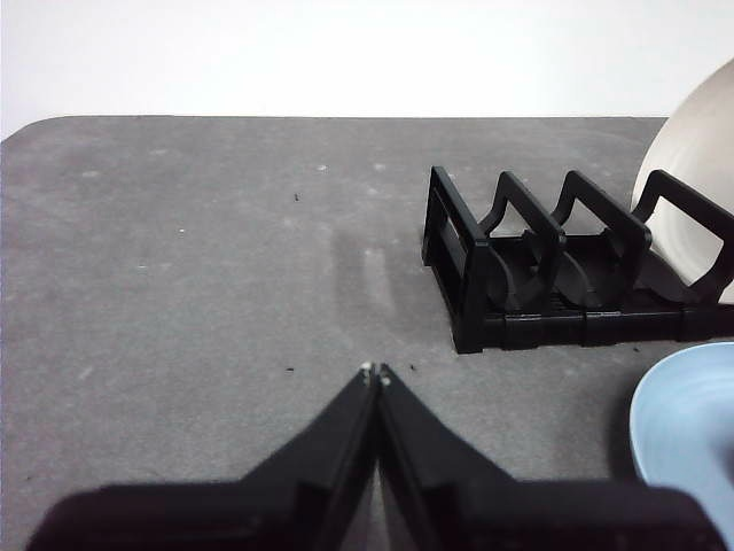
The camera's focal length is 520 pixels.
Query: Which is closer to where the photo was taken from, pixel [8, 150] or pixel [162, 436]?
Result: pixel [162, 436]
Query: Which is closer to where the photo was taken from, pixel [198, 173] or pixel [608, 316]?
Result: pixel [608, 316]
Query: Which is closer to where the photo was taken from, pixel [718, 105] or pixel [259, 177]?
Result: pixel [718, 105]
